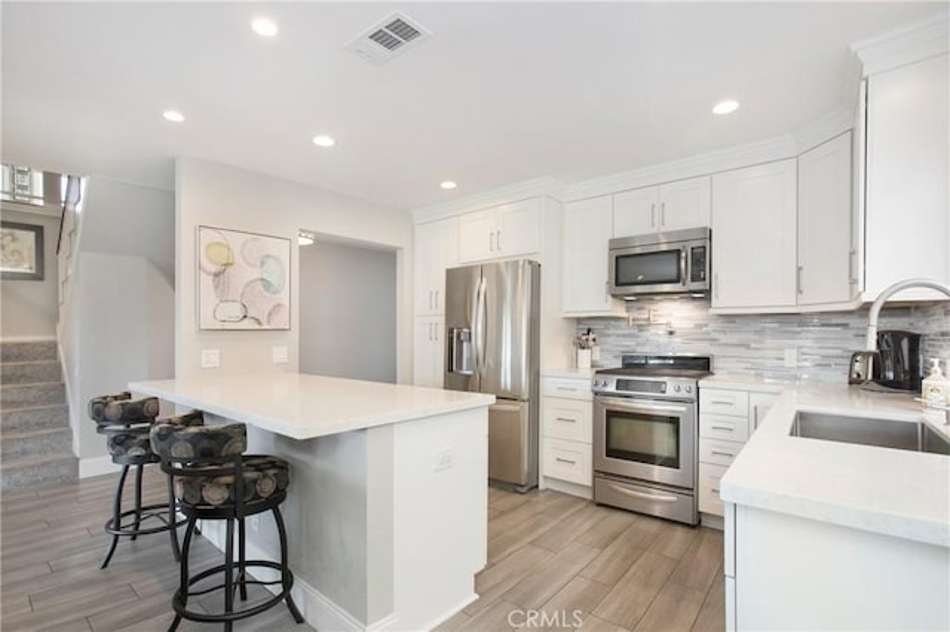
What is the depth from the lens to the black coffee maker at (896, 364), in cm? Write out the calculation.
Edges: (898, 329), (898, 389)
True size across the line of sight ≈ 30.9 cm
Size in pixels = 389 - 329 = 60 px
Focal length ≈ 450 px
Distance = focal length * true size / size in pixels = 450 * 30.9 / 60 = 231.8 cm
